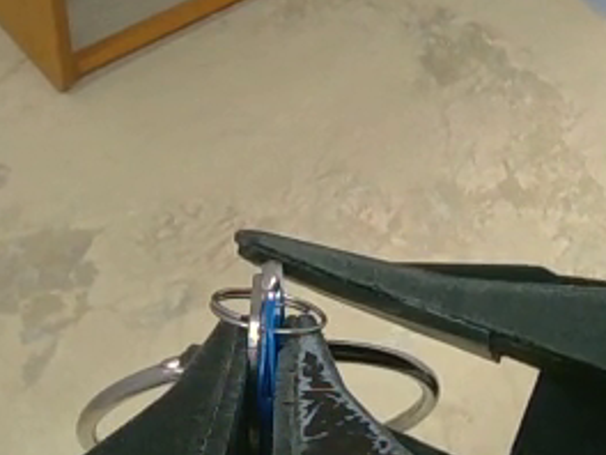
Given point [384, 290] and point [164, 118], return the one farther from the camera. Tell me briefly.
The farther one is point [164, 118].
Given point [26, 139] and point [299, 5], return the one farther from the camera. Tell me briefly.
The farther one is point [299, 5].
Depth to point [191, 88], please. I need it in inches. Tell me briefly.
Somewhere near 27.6 inches.
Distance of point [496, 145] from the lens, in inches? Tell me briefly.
About 27.5 inches from the camera.
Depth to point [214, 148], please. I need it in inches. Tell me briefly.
Roughly 26.4 inches.
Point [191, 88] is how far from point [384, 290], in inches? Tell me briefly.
roughly 22.3 inches
